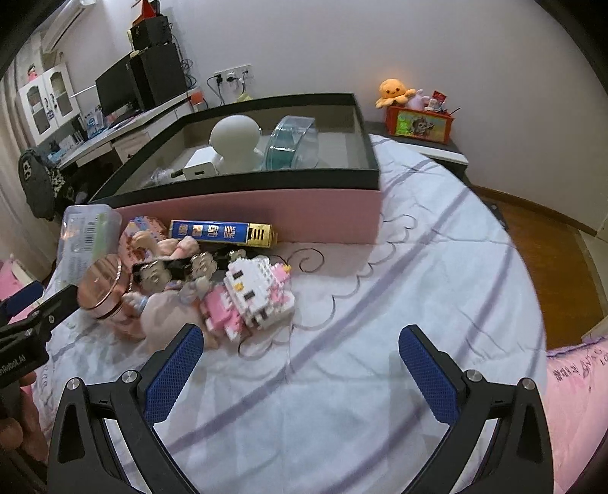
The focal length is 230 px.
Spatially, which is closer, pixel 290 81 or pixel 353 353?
pixel 353 353

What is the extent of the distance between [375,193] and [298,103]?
24.4 centimetres

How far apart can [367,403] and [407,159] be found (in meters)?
0.247

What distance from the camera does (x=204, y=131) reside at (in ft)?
1.055

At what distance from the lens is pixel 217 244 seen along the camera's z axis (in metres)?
0.153

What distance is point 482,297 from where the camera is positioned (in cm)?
12.3

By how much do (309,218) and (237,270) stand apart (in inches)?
2.30

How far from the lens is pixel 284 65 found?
935 millimetres

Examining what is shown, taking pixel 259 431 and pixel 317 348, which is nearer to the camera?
pixel 259 431

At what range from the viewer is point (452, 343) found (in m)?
0.110

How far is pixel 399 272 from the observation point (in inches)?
5.73

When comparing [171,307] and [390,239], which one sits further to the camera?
[390,239]

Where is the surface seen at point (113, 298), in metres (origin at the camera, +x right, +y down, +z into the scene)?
(-0.112, 0.023, 0.107)

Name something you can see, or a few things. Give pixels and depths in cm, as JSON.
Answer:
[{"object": "striped tablecloth", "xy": [380, 285], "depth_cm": 14.2}, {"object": "rose-gold jar", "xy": [100, 291], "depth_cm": 10.5}]

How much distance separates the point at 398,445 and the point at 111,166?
2232 millimetres

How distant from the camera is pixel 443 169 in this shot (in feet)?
0.729

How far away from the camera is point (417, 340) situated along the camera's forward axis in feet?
0.291

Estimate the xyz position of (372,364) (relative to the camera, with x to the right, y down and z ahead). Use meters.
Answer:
(0.039, 0.055, 0.112)
